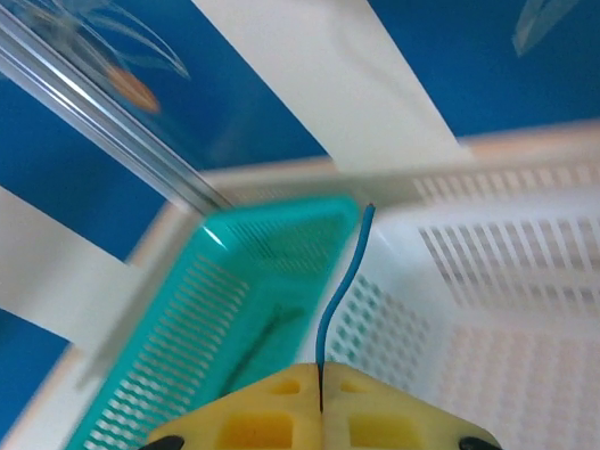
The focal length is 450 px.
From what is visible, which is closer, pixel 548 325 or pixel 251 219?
pixel 548 325

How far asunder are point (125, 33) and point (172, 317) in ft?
0.968

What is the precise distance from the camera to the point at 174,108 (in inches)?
18.14

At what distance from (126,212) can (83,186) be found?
0.059 metres

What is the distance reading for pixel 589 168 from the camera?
25.3 cm

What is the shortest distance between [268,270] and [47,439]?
0.317 metres

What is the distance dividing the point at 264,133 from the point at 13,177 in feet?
0.951

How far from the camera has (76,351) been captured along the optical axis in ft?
1.758

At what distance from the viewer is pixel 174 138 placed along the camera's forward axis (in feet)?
1.731

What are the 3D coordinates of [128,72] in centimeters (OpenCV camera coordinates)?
(-16.8, -14.9, 44.1)

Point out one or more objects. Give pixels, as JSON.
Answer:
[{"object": "thin blue cable", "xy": [346, 278]}]

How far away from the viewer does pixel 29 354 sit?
0.505 metres

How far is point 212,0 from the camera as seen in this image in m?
0.297

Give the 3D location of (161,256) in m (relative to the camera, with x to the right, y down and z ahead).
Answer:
(-0.184, 0.042, 0.598)

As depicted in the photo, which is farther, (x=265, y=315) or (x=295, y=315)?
(x=265, y=315)

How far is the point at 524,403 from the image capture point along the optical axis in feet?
0.942

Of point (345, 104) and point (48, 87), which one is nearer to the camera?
point (345, 104)

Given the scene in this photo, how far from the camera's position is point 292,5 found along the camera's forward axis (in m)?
0.267
